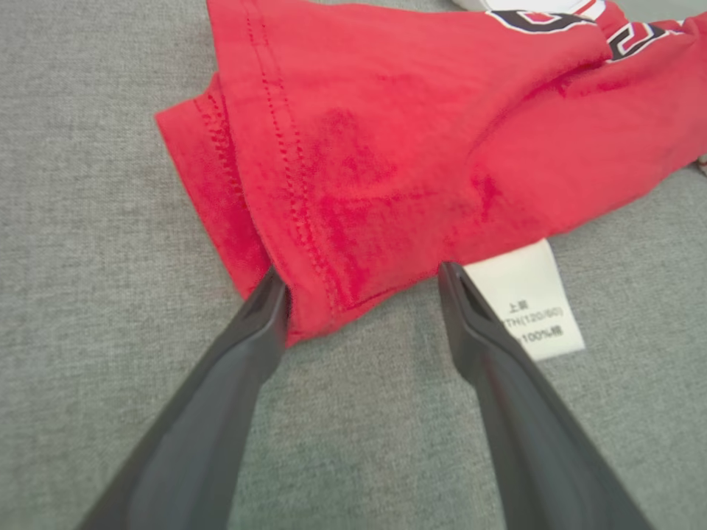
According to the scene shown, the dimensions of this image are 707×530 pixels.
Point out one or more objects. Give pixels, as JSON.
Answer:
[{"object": "white care label", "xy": [529, 308]}]

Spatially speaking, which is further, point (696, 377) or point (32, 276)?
point (696, 377)

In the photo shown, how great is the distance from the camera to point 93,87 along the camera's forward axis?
12.9cm

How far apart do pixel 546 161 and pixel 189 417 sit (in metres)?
0.14

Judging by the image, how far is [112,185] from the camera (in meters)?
0.12

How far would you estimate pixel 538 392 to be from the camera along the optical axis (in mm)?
66

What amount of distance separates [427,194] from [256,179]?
5.1cm

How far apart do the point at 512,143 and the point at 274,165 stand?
0.303 feet

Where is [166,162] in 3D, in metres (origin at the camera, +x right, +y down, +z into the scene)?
(-0.065, -0.036, 0.123)

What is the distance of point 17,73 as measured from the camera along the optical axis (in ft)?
0.41

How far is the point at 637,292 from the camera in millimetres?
154

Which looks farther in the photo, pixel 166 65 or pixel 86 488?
pixel 166 65

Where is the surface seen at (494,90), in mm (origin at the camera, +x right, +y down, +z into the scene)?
(54, -67, 134)

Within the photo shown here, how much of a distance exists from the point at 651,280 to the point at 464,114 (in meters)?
0.12

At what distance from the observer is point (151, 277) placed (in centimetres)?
10.8

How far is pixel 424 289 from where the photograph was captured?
0.13 metres

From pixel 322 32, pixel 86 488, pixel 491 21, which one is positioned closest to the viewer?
pixel 86 488

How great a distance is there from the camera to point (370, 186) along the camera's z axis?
0.357 ft
